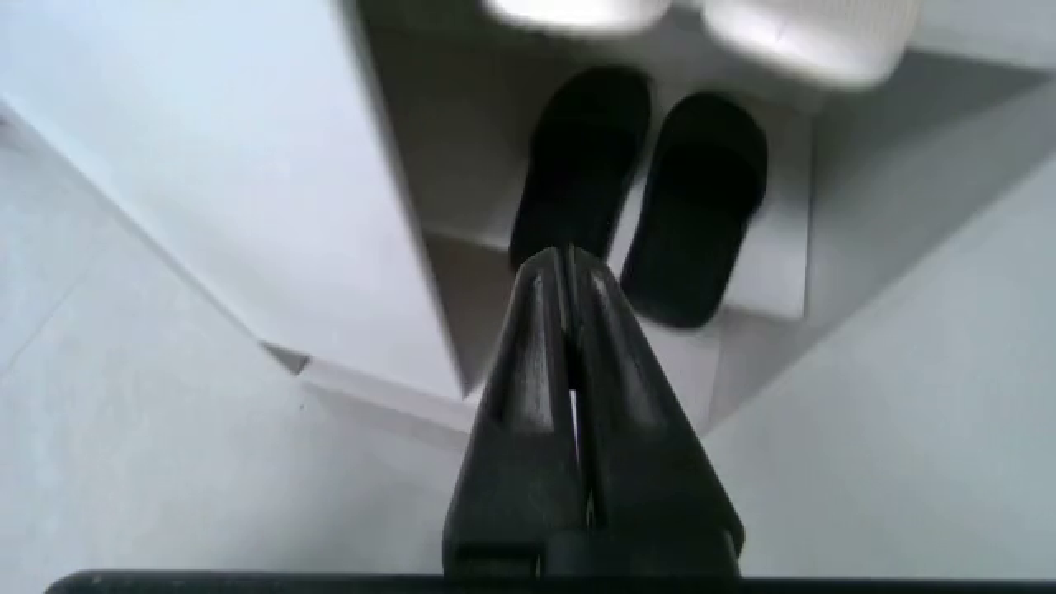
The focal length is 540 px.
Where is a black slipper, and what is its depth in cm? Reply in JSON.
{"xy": [705, 187], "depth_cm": 44.6}
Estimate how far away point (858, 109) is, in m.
0.407
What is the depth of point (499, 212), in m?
0.450
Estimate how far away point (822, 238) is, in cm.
42.1
